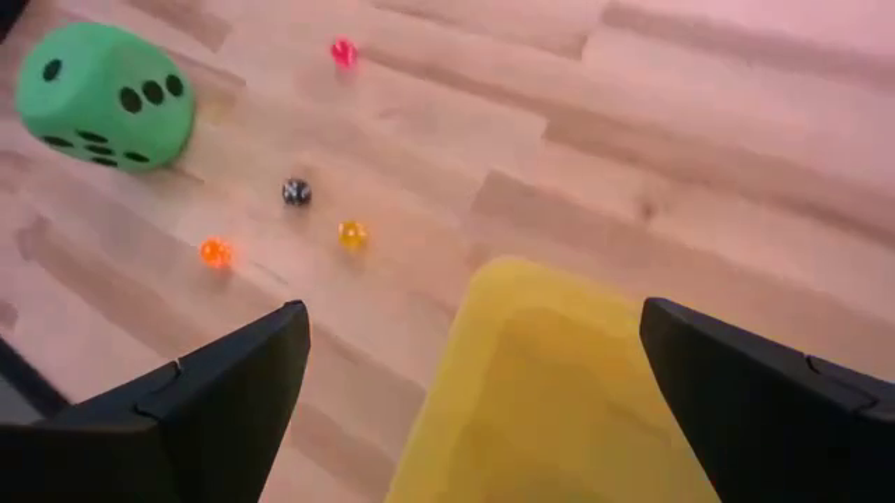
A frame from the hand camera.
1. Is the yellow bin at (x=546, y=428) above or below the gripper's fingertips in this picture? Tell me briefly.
In the picture, the yellow bin at (x=546, y=428) is below the gripper's fingertips.
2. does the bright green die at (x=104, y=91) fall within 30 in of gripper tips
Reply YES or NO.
YES
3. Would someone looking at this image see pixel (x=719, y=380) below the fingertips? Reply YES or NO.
YES.
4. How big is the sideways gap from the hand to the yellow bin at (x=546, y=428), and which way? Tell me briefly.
My estimate is 1.6 in to the right.
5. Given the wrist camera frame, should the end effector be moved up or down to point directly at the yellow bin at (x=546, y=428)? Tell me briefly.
Go down.
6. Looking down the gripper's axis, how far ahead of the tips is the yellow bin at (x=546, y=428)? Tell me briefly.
Approx. 3.7 in.
